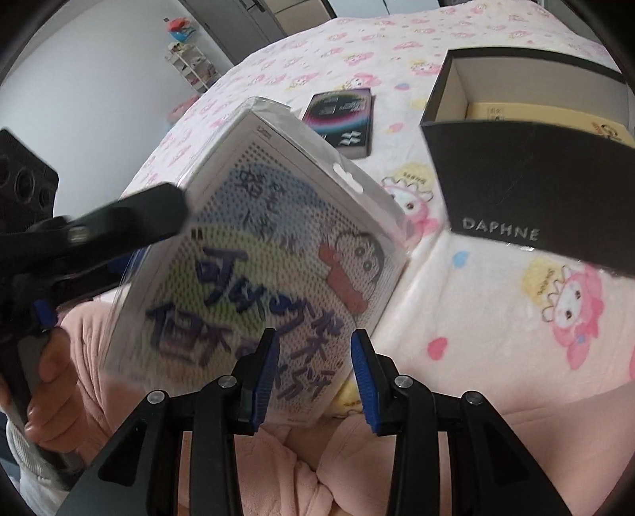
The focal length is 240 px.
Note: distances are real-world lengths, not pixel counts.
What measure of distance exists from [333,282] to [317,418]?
11.6cm

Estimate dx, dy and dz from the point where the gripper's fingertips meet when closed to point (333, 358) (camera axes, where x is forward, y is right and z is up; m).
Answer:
(0.037, 0.012, -0.025)

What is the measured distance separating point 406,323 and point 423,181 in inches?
5.54

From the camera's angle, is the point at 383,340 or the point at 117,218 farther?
the point at 383,340

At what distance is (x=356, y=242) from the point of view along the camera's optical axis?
15.5 cm

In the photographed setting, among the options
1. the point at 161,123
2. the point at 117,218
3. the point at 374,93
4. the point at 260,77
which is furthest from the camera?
the point at 161,123

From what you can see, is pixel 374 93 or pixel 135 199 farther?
pixel 374 93

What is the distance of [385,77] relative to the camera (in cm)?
34.4

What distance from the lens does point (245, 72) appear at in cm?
81.2

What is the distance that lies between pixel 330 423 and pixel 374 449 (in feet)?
0.167

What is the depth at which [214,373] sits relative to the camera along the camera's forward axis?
4.58 inches

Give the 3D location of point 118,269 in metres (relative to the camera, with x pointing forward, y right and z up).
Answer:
(0.107, -0.112, 0.001)

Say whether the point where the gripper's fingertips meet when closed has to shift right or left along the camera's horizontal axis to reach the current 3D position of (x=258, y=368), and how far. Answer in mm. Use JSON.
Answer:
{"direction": "left", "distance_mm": 23}

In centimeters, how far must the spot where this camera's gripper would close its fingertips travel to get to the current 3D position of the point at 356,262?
5.9

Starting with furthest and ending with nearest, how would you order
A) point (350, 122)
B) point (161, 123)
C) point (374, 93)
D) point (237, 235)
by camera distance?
point (161, 123) → point (374, 93) → point (350, 122) → point (237, 235)

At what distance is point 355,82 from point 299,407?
0.523 meters

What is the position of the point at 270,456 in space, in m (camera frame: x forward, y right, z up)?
(0.157, -0.035, -0.151)

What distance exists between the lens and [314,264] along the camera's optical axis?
0.140 metres

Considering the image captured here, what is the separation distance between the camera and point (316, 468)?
156mm

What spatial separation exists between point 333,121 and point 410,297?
0.263 m

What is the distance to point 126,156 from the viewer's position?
59.16 inches

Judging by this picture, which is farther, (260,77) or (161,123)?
(161,123)

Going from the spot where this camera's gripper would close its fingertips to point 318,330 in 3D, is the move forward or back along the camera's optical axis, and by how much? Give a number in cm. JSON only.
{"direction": "forward", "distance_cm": 2.3}

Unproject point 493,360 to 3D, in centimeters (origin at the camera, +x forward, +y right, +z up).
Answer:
(13.4, 13.1, -6.4)

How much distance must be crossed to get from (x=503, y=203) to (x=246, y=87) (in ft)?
2.890

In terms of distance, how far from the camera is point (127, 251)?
0.210 feet

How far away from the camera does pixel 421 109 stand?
10.75 inches
